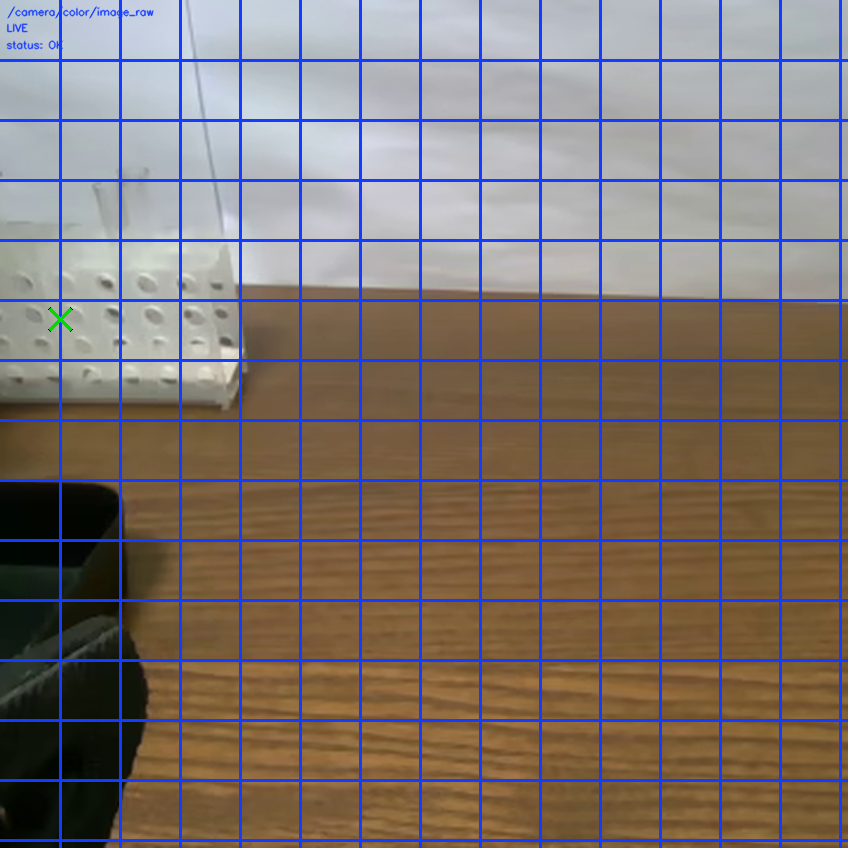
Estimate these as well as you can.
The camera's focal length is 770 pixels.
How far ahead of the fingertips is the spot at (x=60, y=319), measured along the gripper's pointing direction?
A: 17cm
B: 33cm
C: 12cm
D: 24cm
B

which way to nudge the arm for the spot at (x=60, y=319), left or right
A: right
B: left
B

